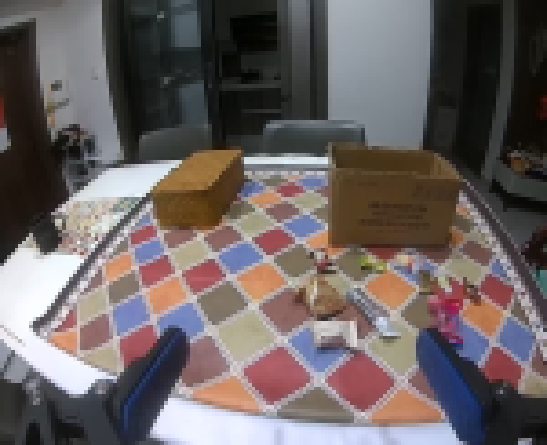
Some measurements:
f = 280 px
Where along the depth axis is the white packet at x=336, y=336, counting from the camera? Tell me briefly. Maybe 313 millimetres.
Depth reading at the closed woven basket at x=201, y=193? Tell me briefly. The depth is 553 millimetres.
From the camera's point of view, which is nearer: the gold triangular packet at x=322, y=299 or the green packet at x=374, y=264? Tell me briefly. The gold triangular packet is nearer the lens.
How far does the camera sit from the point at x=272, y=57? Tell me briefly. About 3303 millimetres.
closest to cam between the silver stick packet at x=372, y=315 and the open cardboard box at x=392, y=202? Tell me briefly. The silver stick packet, it seems.
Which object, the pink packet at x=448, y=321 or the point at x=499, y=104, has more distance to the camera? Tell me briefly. the point at x=499, y=104
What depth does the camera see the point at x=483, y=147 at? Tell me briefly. The depth is 2324 millimetres.
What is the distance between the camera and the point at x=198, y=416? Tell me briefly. It's 261 millimetres away.
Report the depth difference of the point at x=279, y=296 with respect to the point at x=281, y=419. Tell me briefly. Something like 162 millimetres.
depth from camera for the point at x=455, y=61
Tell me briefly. About 2620 millimetres.
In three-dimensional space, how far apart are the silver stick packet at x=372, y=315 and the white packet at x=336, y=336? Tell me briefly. Best guess: 69 millimetres.
